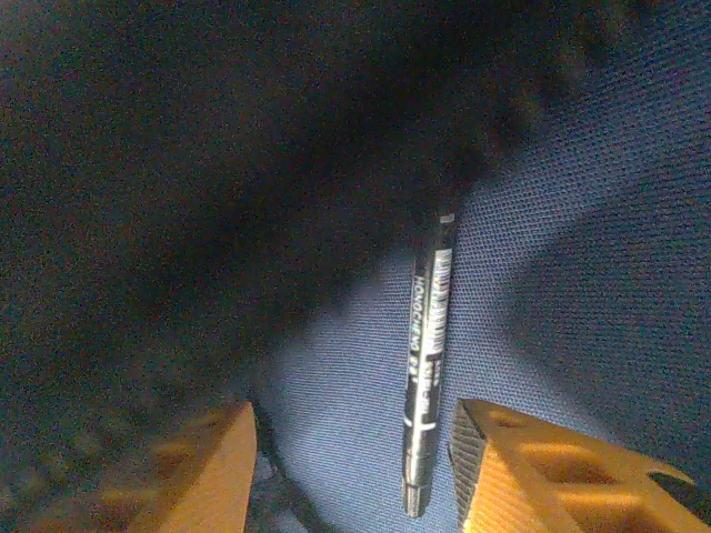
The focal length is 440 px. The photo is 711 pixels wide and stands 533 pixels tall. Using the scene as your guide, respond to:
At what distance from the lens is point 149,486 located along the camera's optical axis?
0.062m

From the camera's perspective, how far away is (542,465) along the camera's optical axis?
7.3 centimetres

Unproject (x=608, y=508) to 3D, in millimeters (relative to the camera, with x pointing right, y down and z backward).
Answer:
(35, 34, -60)

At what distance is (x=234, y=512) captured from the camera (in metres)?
0.081

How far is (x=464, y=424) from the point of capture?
8.7cm

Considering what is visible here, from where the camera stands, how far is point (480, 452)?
0.078 meters

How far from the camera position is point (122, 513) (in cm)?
6.0

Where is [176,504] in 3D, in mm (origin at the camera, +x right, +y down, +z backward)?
(-24, 32, -57)

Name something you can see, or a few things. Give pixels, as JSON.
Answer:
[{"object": "black pen", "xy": [429, 361]}]

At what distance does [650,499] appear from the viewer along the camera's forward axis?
0.189ft

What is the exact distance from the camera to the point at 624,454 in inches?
2.71
